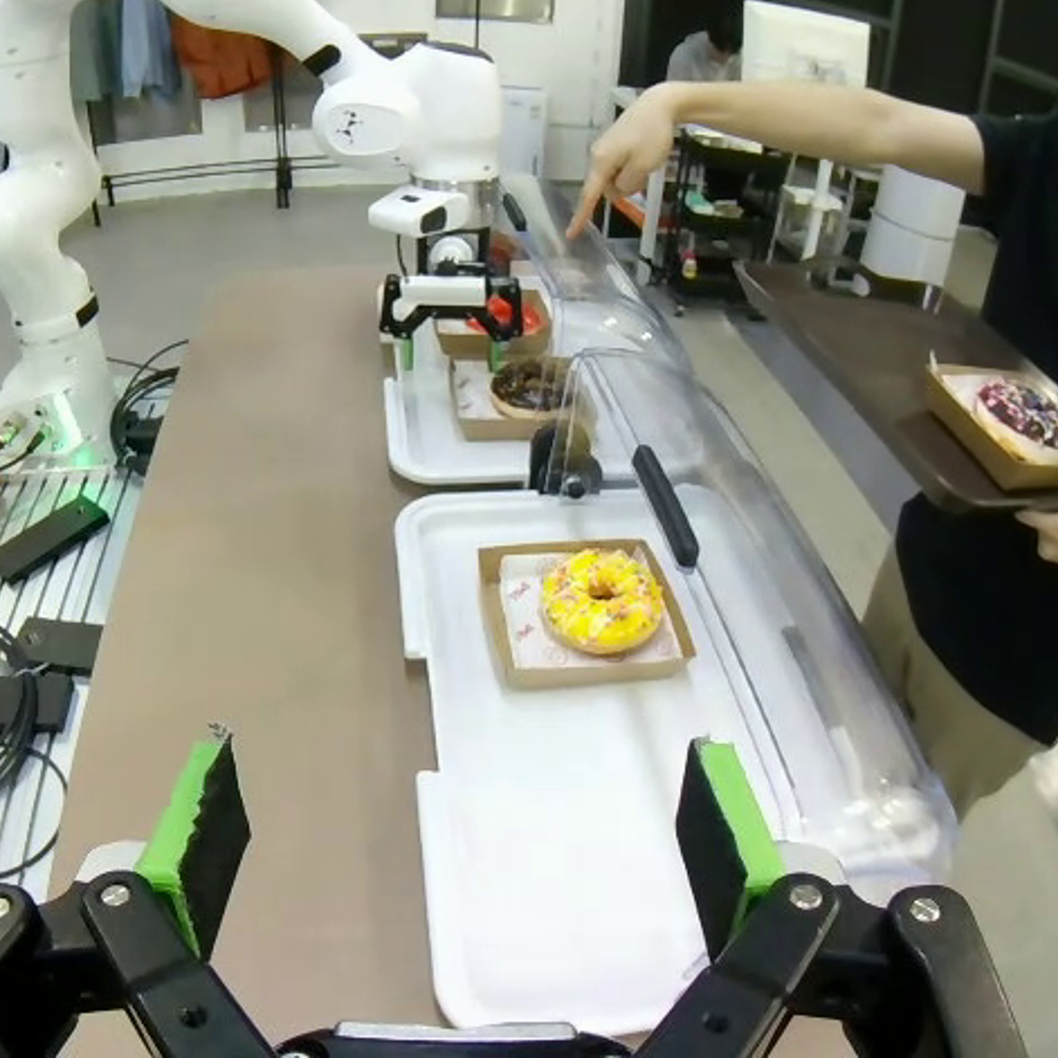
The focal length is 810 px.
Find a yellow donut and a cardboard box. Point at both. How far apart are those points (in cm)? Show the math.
Yellow donut: pixel (605, 609), depth ≈ 59.2 cm
Cardboard box: pixel (650, 663), depth ≈ 56.9 cm
Gap across the image ≈ 4.8 cm
Depth gap = 59.2 − 56.9 = 2.3 cm
Distance = √(gap across the image² + depth gap²) = √(4.8² + 2.3²) = 5.3 cm
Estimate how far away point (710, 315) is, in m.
3.033
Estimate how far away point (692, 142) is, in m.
2.738
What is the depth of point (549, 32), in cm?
340.3
